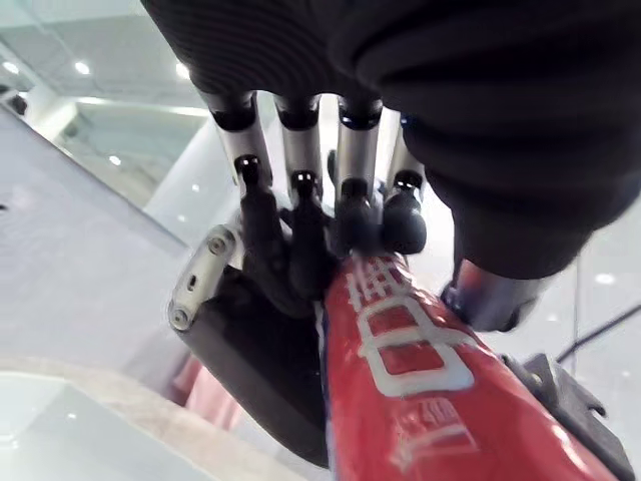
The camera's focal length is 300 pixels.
[request] The spot at (447, 391) is how far from the camera (m)? Just the number.
[reply] 0.06
[request] Find the distance between the spot at (408, 248) and the camera. Measure in m. Just the number.
[reply] 0.12
[request] Please determine how far apart the spot at (213, 248) and the spot at (415, 310) are. Measure in m. Just the number.
[reply] 0.09
[request] Let me know the depth of the spot at (415, 310). Measure in m. Just the number.
[reply] 0.09
[request] Depth reading at the spot at (187, 26) (m)? Just the number.
[reply] 0.06
[request] Could you estimate how far the spot at (365, 459) is from the camera (m)? Just the number.
[reply] 0.06
